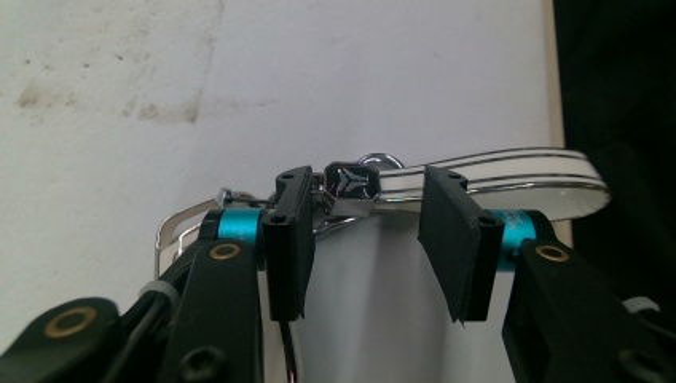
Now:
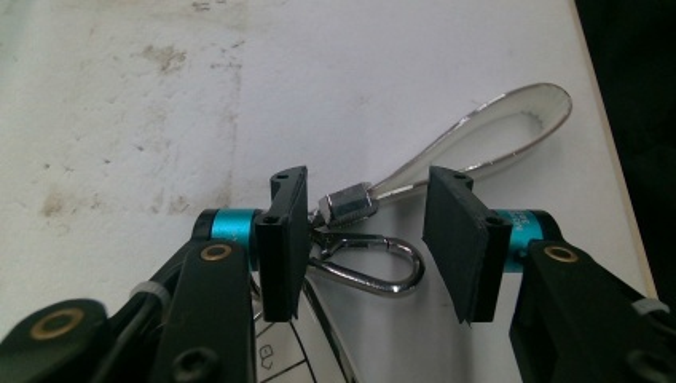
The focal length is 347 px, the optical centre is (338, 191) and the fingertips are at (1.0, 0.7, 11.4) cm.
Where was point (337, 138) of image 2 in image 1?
[306, 71]
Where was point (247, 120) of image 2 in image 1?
[224, 44]
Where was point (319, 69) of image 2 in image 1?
[299, 8]
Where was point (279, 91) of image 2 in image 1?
[259, 23]
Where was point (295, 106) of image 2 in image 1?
[271, 37]
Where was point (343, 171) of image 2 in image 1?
[307, 101]
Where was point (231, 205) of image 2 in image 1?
[198, 119]
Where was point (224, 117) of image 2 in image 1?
[203, 39]
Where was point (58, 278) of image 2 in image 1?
[26, 162]
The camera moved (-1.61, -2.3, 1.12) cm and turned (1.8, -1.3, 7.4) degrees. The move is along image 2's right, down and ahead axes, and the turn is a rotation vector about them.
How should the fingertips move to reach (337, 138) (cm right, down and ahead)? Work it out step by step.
Same point in image 1: (306, 71)
Lens distortion: small
Without the rotation = (306, 71) rotated by (-1.8, 1.3, -7.4) degrees = (300, 88)
Shift in y = 88 - 138 = -50 px
Pixels from centre = 88 - 191 = -103 px
Depth = (focal length · move down - pixels from centre · move ahead) / shift = (347 · (-2.3) - (-103) · 1.12) / (-50) = (-798.1 - (-115.36)) / (-50) = -682.74 / (-50) = 13.7 cm
Right of the camera = (x - centre x) · depth / focal length = (337 - 338) · 13.7 / 347 = 0.0 cm
Down from the camera = (y - centre y) · depth / focal length = (138 - 191) · 13.7 / 347 = -2.1 cm
Offset = (right, down, depth) - fingertips = (0.0, -2.1, 13.7) - (1.0, 0.7, 11.4) = (-1.0, -2.8, 2.3) cm
If I closed now, would that point be between the fingertips? no
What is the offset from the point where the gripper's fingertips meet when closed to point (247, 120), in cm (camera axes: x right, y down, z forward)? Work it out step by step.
Same point in image 1: (224, 44)
Lens distortion: small
Without the rotation = (224, 44) rotated by (-1.8, 1.3, -7.4) degrees = (217, 73)
Shift in y = 73 - 120 = -47 px
Pixels from centre = 73 - 191 = -118 px
Depth = (focal length · move down - pixels from centre · move ahead) / shift = (347 · (-2.3) - (-118) · 1.12) / (-47) = (-798.1 - (-132.16)) / (-47) = -665.94 / (-47) = 14.2 cm
Right of the camera = (x - centre x) · depth / focal length = (247 - 338) · 14.2 / 347 = -3.7 cm
Down from the camera = (y - centre y) · depth / focal length = (120 - 191) · 14.2 / 347 = -2.9 cm
Offset = (right, down, depth) - fingertips = (-3.7, -2.9, 14.2) - (1.0, 0.7, 11.4) = (-4.7, -3.6, 2.8) cm
If I closed now, would that point be between the fingertips? no
